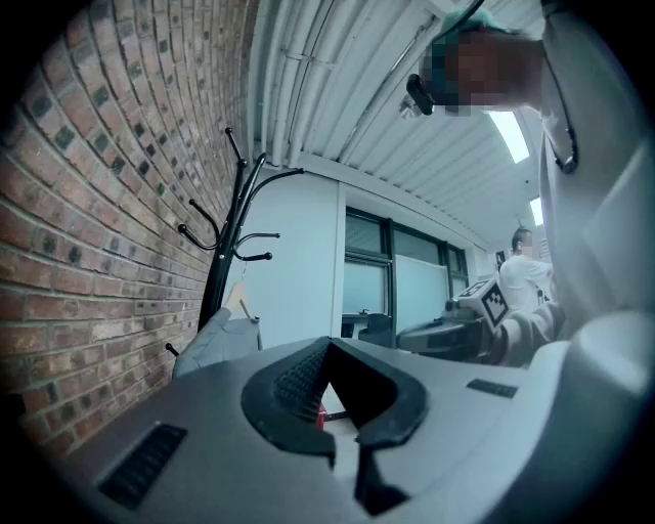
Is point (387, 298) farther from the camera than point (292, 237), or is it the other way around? Point (387, 298)
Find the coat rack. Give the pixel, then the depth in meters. (229, 246), 0.4 m
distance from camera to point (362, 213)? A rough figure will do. 2.4 m
